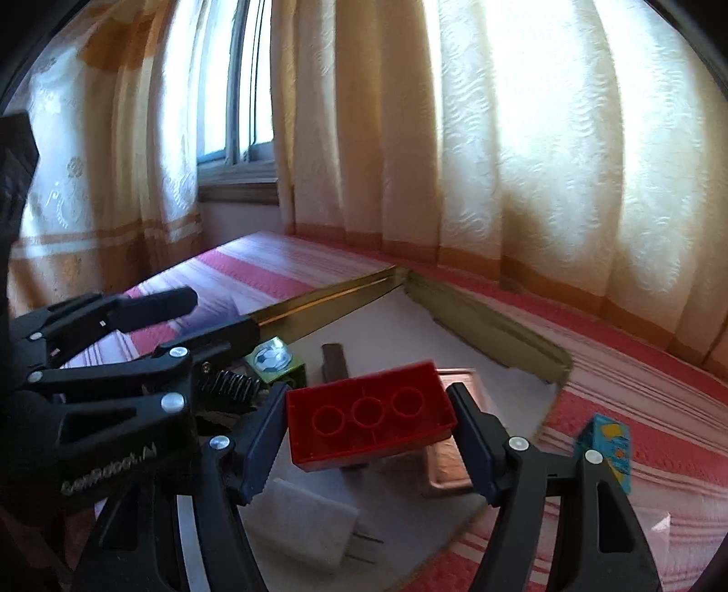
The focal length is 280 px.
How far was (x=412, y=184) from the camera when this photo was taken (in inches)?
13.89

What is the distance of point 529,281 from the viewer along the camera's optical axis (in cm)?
34.7

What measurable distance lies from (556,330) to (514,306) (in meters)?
0.065

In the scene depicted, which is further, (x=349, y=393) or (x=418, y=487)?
(x=418, y=487)

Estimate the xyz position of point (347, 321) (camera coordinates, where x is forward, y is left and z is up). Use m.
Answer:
(0.263, 0.018, -0.007)

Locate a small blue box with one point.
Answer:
(610,446)

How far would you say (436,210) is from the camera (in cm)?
35.9

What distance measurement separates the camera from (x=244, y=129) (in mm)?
639

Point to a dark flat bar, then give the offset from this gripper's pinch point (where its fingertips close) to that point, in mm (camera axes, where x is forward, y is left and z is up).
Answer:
[335,360], offset (66, 24, 4)

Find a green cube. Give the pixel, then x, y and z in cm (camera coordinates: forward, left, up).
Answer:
(275, 362), at (17.9, 6.1, -3.3)

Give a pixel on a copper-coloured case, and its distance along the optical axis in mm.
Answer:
[448,460], 114 mm

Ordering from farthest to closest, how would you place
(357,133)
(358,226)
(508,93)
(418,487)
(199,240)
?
(199,240) → (358,226) → (357,133) → (508,93) → (418,487)

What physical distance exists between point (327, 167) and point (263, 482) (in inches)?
17.25

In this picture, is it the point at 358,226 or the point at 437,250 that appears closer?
the point at 437,250

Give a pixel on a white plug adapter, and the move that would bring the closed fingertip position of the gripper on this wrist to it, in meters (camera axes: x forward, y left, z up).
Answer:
(310, 524), offset (-0.029, 0.028, -0.060)

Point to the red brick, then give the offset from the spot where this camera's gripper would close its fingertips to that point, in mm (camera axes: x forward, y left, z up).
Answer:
(371, 417), offset (-27, 0, -3)

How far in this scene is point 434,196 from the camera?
348mm

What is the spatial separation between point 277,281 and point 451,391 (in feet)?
1.017

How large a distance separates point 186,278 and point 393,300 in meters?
0.325

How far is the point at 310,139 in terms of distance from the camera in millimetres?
387

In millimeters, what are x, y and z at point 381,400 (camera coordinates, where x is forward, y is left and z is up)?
(105, -5, -34)

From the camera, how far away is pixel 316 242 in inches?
19.46

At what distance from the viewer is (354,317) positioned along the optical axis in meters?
0.267
